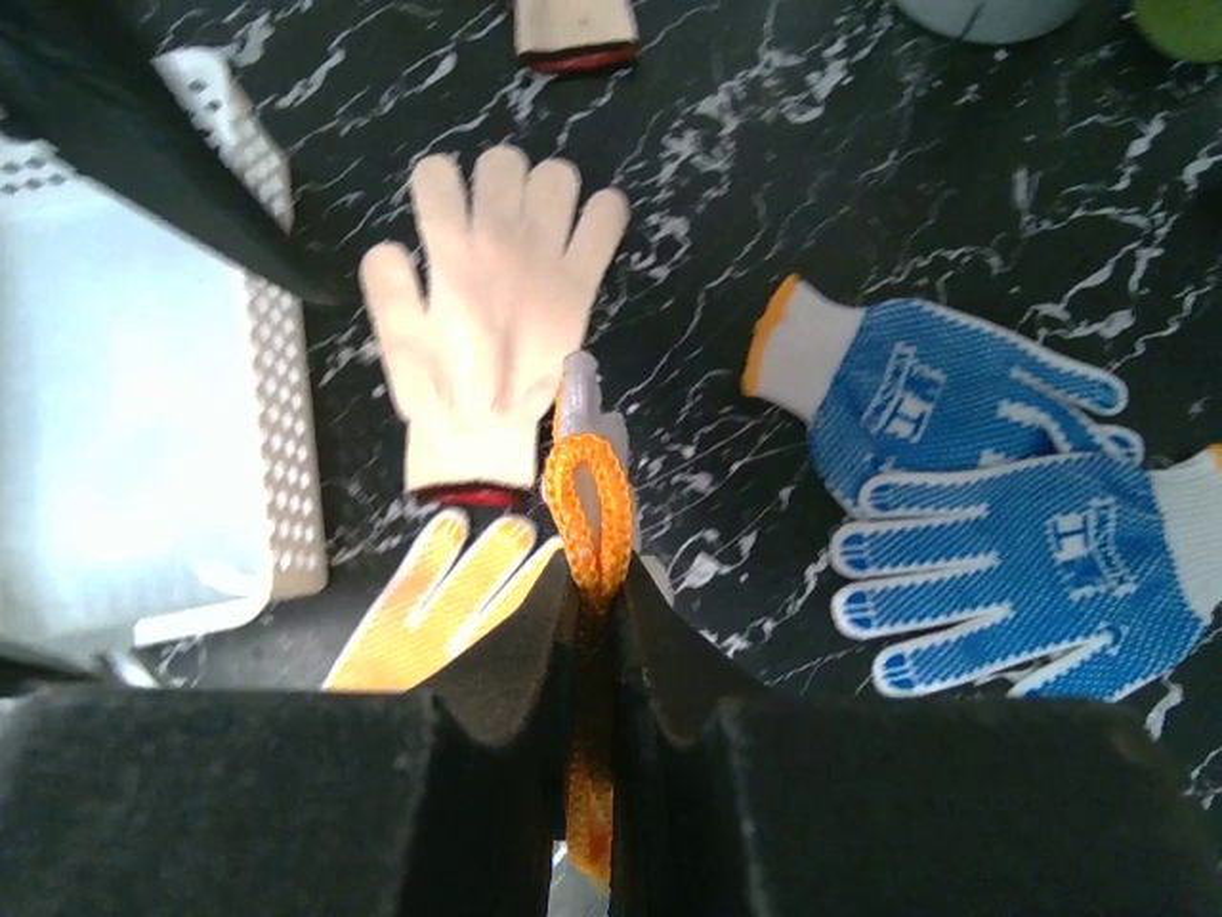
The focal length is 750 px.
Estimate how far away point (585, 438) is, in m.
0.121
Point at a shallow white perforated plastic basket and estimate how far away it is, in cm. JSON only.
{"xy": [159, 467], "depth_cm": 43.3}
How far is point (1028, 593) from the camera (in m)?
0.389
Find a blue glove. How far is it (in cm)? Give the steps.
Pixel: (905, 383)
Endpoints: (742, 379), (1140, 453)
Span in the image = √((1140 - 742)² + (453 - 379)²) = 405 px
Real span ≈ 21.7 cm
Depth = focal length · real span / span in the image = 750 · 21.7 / 405 = 40.2 cm
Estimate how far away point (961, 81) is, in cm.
44.6
